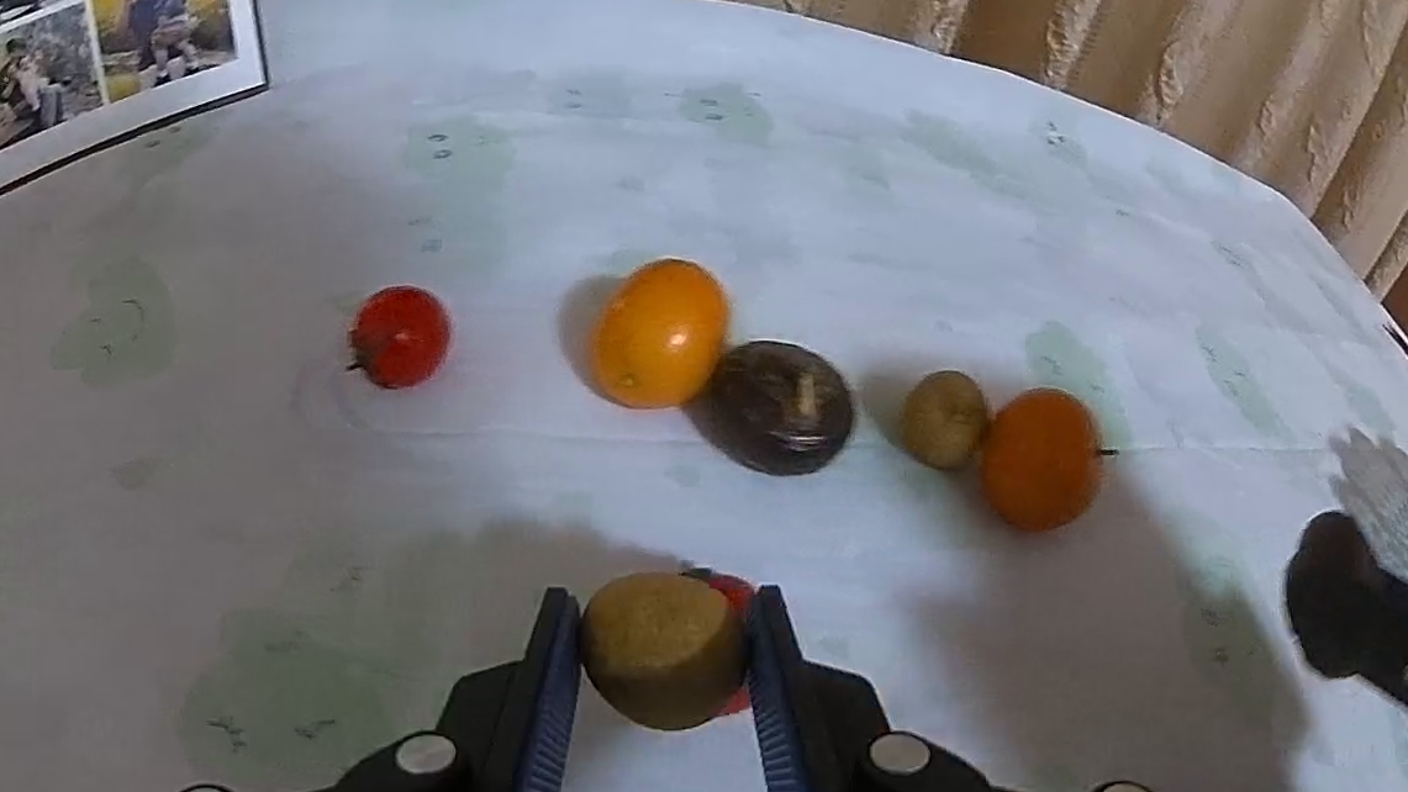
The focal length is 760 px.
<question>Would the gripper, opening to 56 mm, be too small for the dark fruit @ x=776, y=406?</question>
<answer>Nope.</answer>
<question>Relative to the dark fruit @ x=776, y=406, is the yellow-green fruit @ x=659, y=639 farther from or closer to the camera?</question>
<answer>closer</answer>
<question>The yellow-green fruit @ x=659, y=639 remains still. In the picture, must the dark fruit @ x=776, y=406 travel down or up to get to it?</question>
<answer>down</answer>
